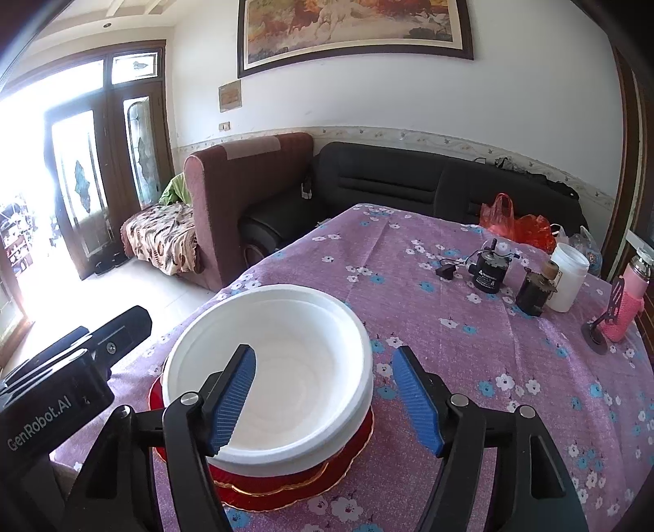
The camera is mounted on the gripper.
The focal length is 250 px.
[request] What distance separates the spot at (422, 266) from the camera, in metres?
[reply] 0.440
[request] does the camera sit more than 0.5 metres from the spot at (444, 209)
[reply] Yes.
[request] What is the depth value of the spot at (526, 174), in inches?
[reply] 41.8
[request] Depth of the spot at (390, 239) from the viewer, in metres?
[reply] 0.529
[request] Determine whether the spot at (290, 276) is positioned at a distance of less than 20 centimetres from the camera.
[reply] No.
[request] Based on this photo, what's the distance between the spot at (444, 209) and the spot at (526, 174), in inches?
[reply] 26.2
